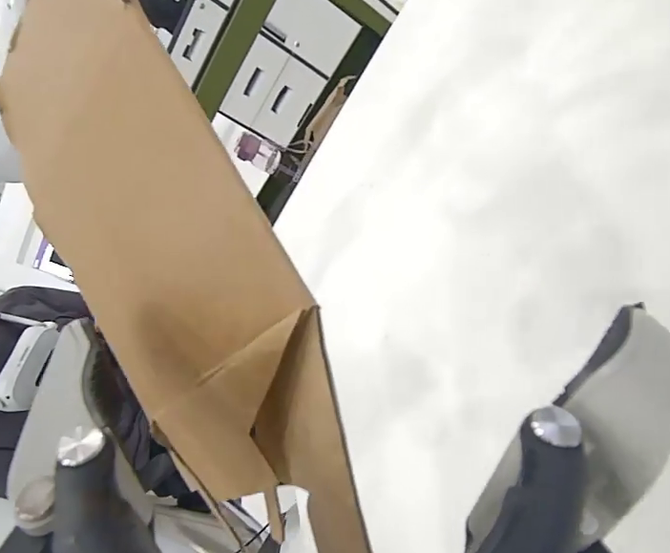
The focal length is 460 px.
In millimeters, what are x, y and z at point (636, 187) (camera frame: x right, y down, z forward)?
(173, -53, 256)

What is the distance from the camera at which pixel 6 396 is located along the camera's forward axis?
2.393 ft

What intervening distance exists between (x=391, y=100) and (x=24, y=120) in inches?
18.85

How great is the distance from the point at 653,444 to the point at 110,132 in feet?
0.45

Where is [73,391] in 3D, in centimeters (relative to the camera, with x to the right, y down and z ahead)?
(-5.5, 2.4, 9.3)

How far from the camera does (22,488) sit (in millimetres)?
80

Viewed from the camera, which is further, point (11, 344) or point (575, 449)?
point (11, 344)

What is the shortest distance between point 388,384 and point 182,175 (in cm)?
31.5

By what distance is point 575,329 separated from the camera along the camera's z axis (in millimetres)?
260

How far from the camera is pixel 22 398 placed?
0.75 meters

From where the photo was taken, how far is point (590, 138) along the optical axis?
29.5 cm

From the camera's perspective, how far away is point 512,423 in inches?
10.77

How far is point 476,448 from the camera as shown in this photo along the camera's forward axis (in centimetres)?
28.9

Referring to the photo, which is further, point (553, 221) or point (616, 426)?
point (553, 221)

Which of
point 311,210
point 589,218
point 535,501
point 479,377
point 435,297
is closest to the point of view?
point 535,501

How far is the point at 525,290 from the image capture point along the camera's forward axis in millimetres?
300

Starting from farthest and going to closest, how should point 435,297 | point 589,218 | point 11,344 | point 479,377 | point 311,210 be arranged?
point 11,344
point 311,210
point 435,297
point 479,377
point 589,218

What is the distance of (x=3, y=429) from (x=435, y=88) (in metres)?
0.89

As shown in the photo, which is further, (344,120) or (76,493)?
(344,120)

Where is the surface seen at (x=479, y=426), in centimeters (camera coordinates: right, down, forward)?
(9.4, 9.7, 29.4)

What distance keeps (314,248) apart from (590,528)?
54.6cm

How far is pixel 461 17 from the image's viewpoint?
1.561 feet

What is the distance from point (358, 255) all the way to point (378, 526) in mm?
276
